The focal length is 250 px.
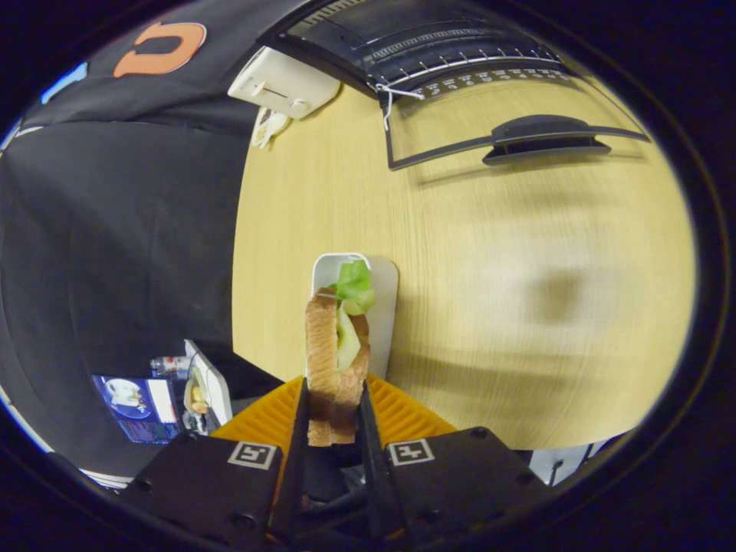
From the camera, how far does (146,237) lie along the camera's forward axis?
622mm

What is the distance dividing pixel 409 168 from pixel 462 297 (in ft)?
0.52

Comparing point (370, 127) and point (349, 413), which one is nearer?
point (349, 413)

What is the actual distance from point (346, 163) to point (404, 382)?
0.994ft

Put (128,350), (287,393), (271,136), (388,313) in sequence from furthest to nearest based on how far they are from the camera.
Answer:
(128,350), (271,136), (388,313), (287,393)

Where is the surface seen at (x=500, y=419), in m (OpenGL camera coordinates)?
(0.124, -0.142, -0.156)

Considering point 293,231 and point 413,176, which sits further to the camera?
point 293,231

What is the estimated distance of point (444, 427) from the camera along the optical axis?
81 millimetres

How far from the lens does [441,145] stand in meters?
0.21

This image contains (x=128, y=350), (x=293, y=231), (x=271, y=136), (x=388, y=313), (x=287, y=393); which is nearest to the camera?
(x=287, y=393)

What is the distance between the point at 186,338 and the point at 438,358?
1.09 meters

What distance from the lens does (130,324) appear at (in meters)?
0.62

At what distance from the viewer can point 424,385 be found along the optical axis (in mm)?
206

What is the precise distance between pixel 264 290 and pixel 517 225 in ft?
1.23

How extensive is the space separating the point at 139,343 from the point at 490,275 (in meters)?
1.18

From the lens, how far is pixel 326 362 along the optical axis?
0.12 meters

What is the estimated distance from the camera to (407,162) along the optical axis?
0.20 m

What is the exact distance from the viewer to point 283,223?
0.37m

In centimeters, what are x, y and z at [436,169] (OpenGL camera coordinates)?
(7.2, 12.0, -21.7)

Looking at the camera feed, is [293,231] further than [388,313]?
Yes

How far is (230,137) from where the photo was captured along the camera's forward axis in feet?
2.28

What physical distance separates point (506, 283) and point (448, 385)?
0.11 metres

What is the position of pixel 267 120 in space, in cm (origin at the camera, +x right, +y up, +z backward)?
(-20.9, 40.7, -41.2)
